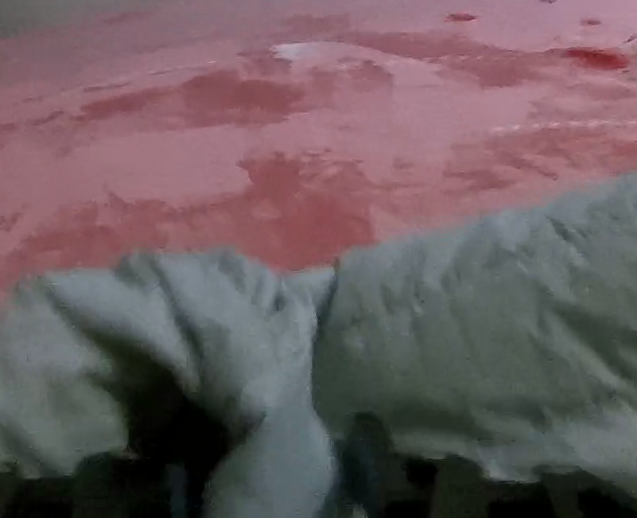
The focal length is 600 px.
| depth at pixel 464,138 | 17 inches |
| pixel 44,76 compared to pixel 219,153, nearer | Pixel 219,153 |
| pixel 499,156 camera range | 16 inches |
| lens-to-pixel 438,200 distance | 14 inches |
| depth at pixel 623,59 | 24 inches |
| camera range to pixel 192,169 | 17 inches |
